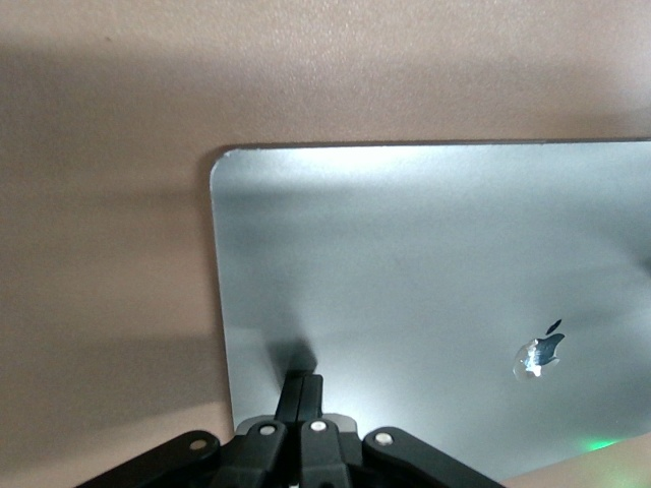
Looking through the camera, pixel <372, 462> is about 10.6 centimeters away.
Pixel <233, 18> is at a depth of 10.8 centimeters.
Relative to the camera, pixel <26, 102> sits at a depth of 10.2 centimeters.
The additional distance from the camera to pixel <459, 402>, beyond pixel <116, 358>, is 6.9 centimeters.
In this image, the depth of pixel <603, 229> is roughly 18.4 centimeters.
As the crow flies, pixel <459, 402> to pixel <159, 250> is 17.1 centimeters.
Pixel <159, 250> sits 13.0 centimeters from the camera.
